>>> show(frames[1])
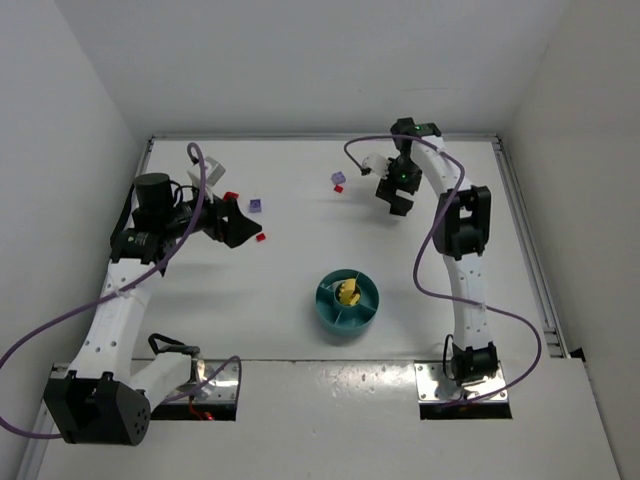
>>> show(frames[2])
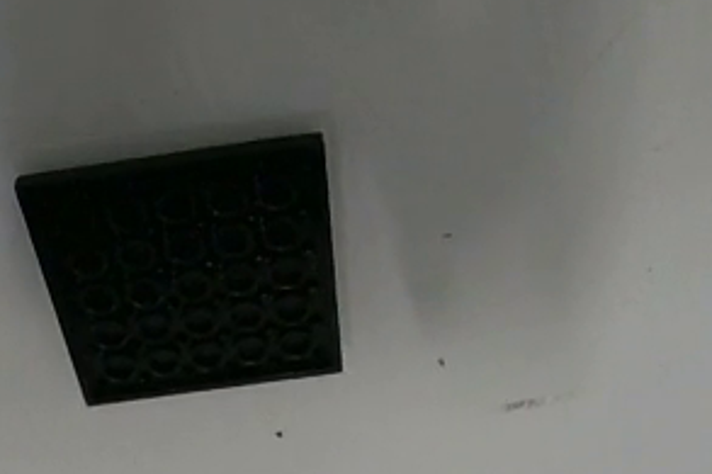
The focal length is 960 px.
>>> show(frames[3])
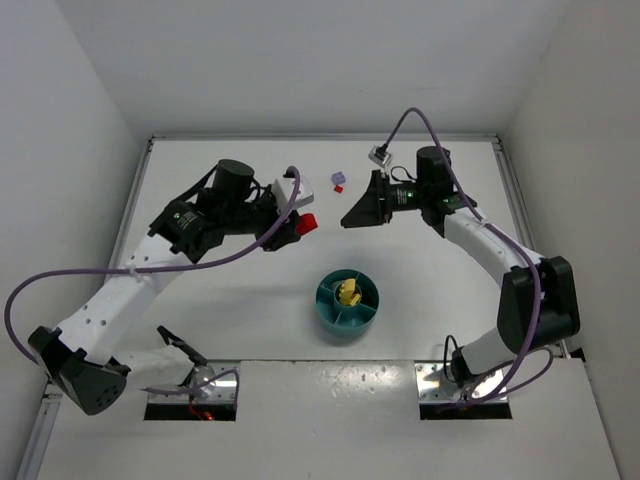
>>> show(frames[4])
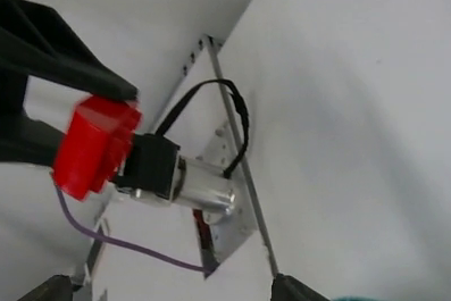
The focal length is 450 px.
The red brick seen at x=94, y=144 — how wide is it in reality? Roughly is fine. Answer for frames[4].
Maybe 3 centimetres.
